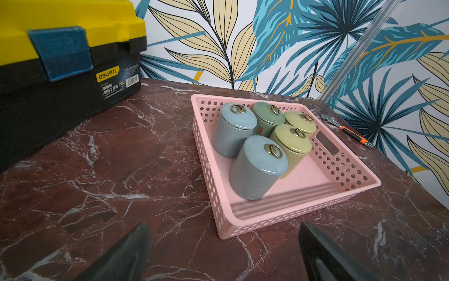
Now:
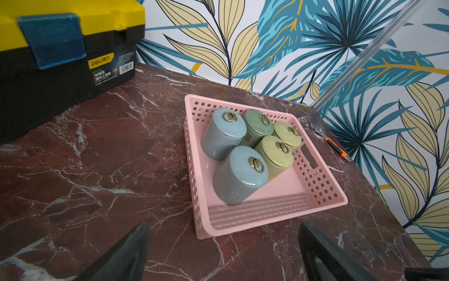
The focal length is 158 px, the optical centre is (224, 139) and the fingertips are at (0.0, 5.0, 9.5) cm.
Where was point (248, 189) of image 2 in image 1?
[268, 178]
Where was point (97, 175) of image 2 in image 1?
[110, 183]
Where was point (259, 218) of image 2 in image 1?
[286, 206]
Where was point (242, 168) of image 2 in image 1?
[258, 157]
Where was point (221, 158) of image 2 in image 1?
[234, 154]
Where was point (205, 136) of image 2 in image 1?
[215, 135]
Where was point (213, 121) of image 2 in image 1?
[222, 116]
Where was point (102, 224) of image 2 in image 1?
[118, 231]
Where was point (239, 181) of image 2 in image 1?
[257, 169]
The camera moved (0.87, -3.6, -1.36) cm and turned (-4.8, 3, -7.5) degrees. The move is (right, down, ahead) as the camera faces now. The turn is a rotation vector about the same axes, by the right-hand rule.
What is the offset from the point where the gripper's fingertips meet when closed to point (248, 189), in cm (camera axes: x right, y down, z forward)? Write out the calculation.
Same point in image 1: (268, 178)
Lens distortion: small
Corrected for the turn = (268, 178) rotated by (4.8, -3, 7.5) degrees = (254, 169)
Parallax in y = 169 − 189 = -20 px
Pixels from centre = 169 − 139 = 30 px
Depth = (focal length × move down − pixels from centre × move ahead) / parallax = (158 × (-3.6) − 30 × (-1.36)) / (-20) = (-568.8 − (-40.8)) / (-20) = -528 / (-20) = 26.4 cm
Right of the camera ≈ 4.0 cm
Down from the camera ≈ 7.8 cm
From the fingertips = (right, down, depth) − fingertips = (4.0, 7.8, 26.4) − (0.0, 5.0, 9.5) = (4.0, 2.8, 16.9) cm
Between the fingers? no
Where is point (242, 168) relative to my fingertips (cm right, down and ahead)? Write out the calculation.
Same point in image 1: (258, 157)
Lens distortion: small
Corrected for the turn = (258, 157) rotated by (4.8, -3, 7.5) degrees = (248, 147)
Parallax in y = 147 − 168 = -21 px
Pixels from centre = 147 − 139 = 8 px
Depth = (focal length × move down − pixels from centre × move ahead) / parallax = (158 × (-3.6) − 8 × (-1.36)) / (-21) = (-568.8 − (-10.88)) / (-21) = -557.92 / (-21) = 26.6 cm
Right of the camera ≈ 3.1 cm
Down from the camera ≈ 4.6 cm
From the fingertips = (right, down, depth) − fingertips = (3.1, 4.6, 26.6) − (0.0, 5.0, 9.5) = (3.1, -0.4, 17.1) cm
Between the fingers? no
